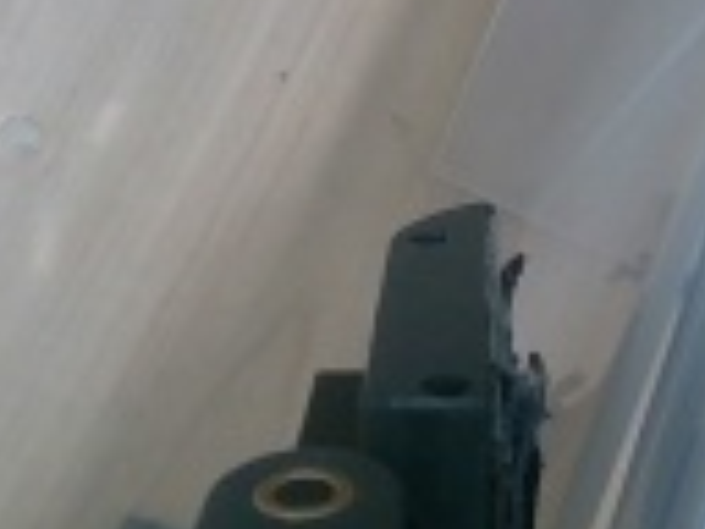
The spot at x=223, y=179 sits 0.173 m from the camera.
The spot at x=30, y=272 sits 0.168 m from the camera.
The spot at x=470, y=245 sits 0.087 m from the camera.
The spot at x=206, y=217 sits 0.171 m from the camera.
The spot at x=245, y=223 sits 0.171 m from the camera.
The spot at x=228, y=388 sits 0.166 m from the camera.
The image puts the spot at x=19, y=35 at a depth of 0.175 m.
